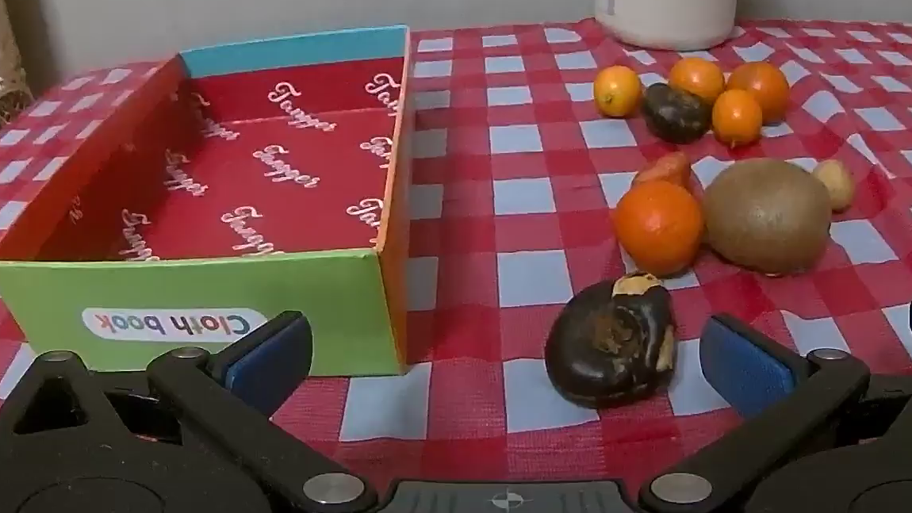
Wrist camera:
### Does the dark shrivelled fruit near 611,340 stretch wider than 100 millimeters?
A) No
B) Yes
A

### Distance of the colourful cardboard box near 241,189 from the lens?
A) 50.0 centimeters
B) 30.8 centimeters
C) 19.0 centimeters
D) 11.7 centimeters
B

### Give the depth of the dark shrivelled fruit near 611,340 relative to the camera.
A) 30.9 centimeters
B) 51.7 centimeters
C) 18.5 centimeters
C

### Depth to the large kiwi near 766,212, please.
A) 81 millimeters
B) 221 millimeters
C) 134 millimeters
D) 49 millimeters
B

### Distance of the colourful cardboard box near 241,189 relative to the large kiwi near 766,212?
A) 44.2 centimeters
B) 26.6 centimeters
B

